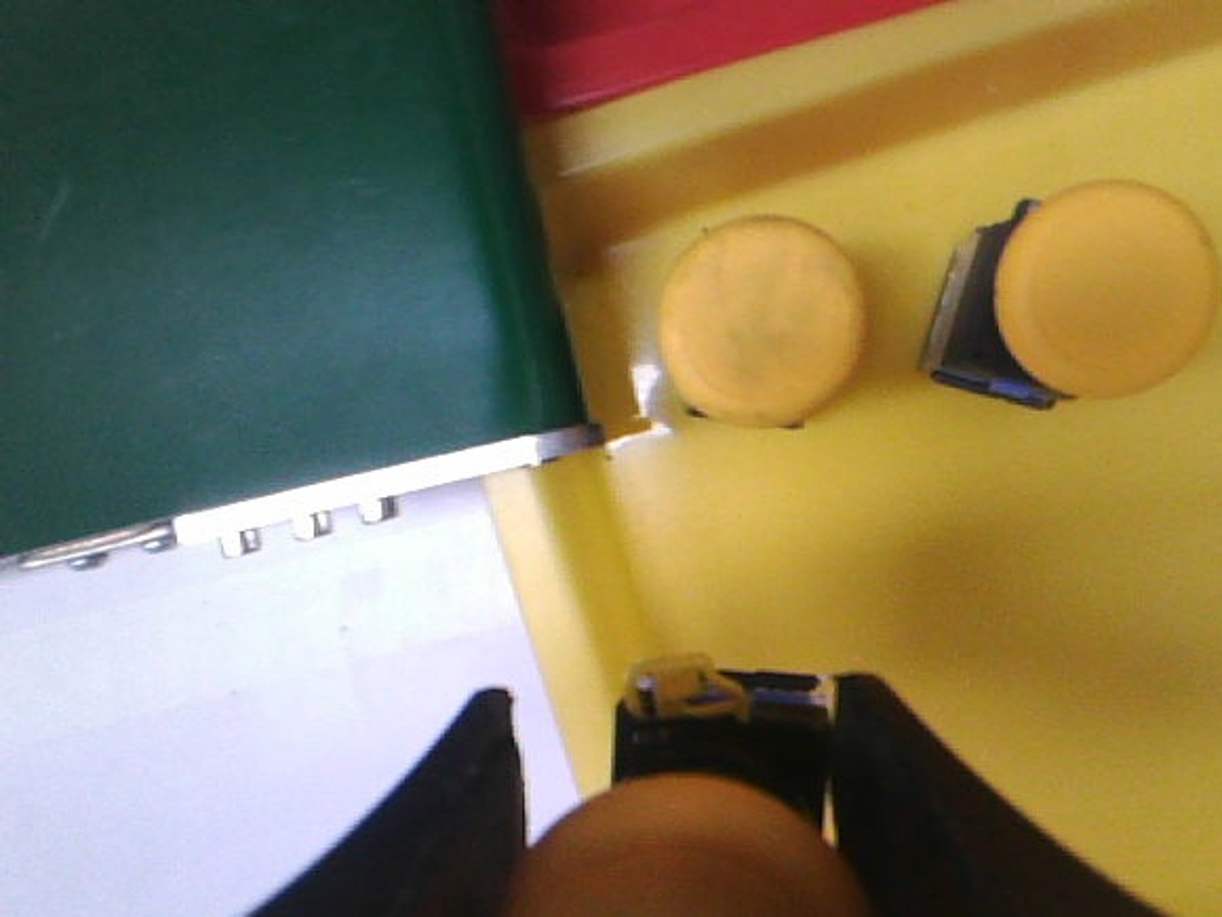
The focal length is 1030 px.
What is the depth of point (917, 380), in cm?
25.9
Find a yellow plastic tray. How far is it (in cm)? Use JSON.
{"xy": [1098, 589], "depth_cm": 25.9}
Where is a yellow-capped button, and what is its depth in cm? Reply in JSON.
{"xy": [1107, 294], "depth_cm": 18.2}
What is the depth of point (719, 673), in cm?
12.6
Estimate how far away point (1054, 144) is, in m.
0.254
